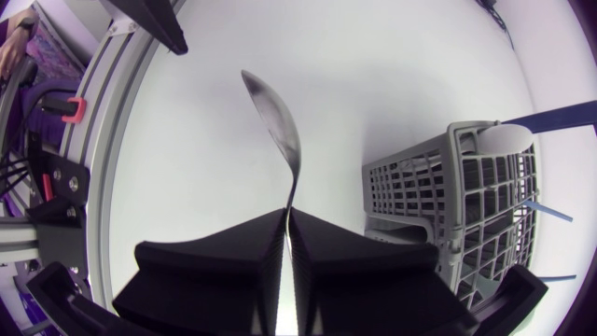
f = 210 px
depth offset the point at [282, 32] relative to the point at [135, 69]: 1.7 inches.
the point at [208, 34] range from camera: 8.2 inches.
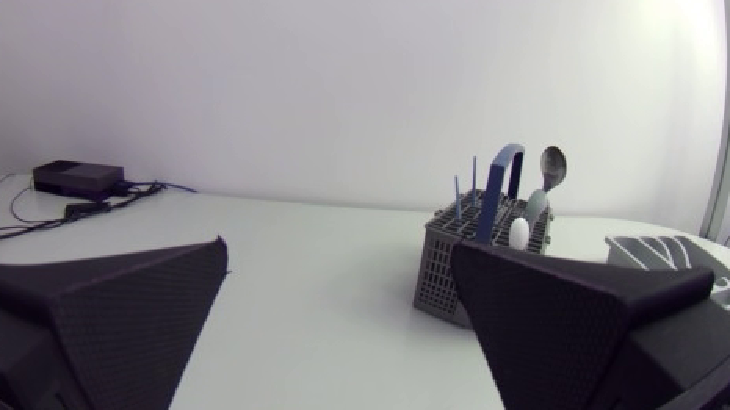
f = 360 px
depth offset the point at [321, 57] relative to the point at [160, 307]: 25.0 inches.
the point at [519, 118] range from camera: 30.6 inches.
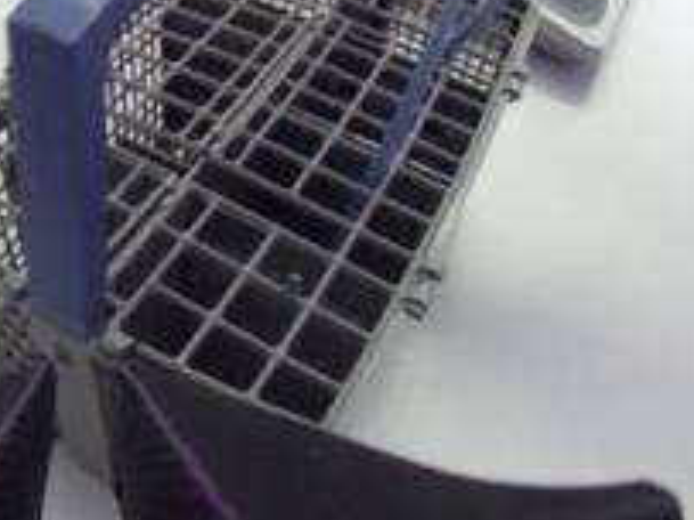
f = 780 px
depth offset the point at [463, 152] relative to the point at [275, 518]: 7.8 inches.
the point at [442, 439] range from camera: 12.6 inches.
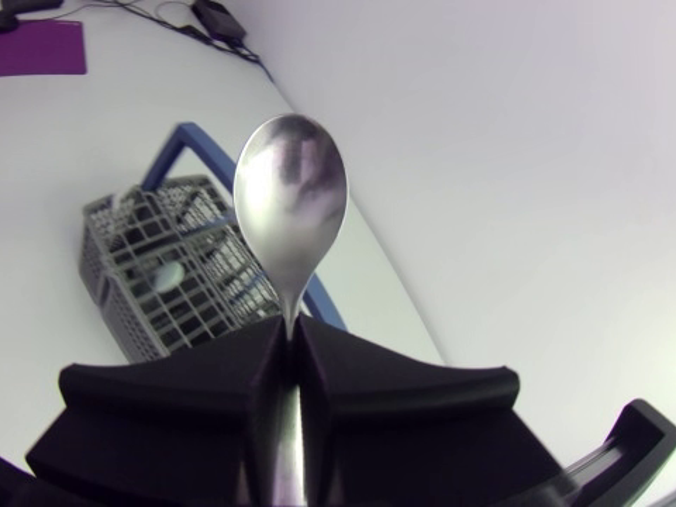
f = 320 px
depth offset the point at [289, 65] relative to the point at [538, 254]: 9.3 inches.
the point at [152, 307] range from camera: 8.3 inches.
